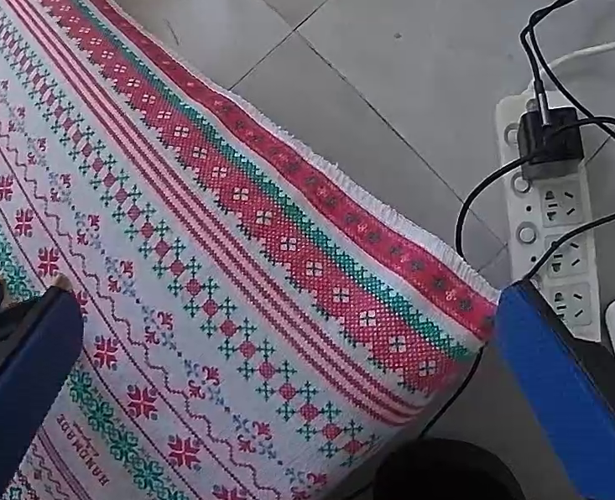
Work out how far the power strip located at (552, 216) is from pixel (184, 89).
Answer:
29.5 cm.
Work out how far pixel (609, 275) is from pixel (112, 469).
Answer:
38.1 cm.
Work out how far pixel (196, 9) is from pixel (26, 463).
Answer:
49.5 cm.
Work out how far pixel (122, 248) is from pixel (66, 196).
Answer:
4.6 cm.
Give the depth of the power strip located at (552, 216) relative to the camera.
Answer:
37.9 cm.
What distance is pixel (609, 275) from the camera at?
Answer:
37.7 cm.
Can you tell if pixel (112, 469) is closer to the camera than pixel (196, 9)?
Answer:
Yes.
